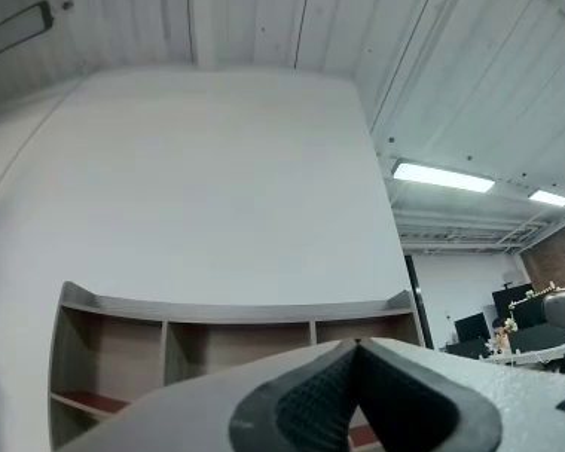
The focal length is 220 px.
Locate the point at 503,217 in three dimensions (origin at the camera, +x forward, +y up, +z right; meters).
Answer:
(2.624, 0.155, 3.697)

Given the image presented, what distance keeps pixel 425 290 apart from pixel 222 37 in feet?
13.832

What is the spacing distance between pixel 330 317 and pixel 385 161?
6.743 ft

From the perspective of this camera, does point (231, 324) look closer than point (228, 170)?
Yes

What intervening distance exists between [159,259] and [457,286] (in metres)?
4.453

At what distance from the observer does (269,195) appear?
0.803 m

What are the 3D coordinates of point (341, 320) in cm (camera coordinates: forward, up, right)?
(47.1, -21.5, 12.4)

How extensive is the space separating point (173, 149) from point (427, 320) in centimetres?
392.2

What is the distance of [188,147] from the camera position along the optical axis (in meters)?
0.919

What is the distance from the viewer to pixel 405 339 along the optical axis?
1.582 ft

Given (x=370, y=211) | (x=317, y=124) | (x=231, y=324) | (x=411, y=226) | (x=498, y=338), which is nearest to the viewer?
(x=231, y=324)

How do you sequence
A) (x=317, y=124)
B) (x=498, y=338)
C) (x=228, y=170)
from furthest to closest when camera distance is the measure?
(x=498, y=338), (x=317, y=124), (x=228, y=170)

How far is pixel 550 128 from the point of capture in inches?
47.96

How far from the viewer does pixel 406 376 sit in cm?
5.9

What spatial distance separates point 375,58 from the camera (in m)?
1.286

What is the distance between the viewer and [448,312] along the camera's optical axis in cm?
298.0

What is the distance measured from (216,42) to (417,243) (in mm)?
3853

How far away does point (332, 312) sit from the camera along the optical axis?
0.583 meters

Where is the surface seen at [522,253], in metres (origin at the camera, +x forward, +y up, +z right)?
(3.245, -0.666, 5.424)

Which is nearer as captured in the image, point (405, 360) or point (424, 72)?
point (405, 360)

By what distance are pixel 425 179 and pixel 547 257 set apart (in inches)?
173.86

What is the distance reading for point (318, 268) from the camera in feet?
2.175

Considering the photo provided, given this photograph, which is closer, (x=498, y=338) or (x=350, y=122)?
(x=350, y=122)
